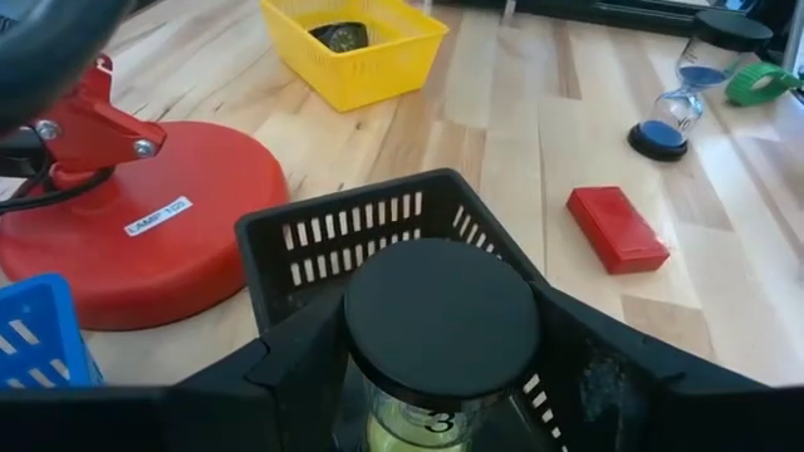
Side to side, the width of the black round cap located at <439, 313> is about 0.042 metres.
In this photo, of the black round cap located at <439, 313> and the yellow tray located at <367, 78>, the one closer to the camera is the black round cap.
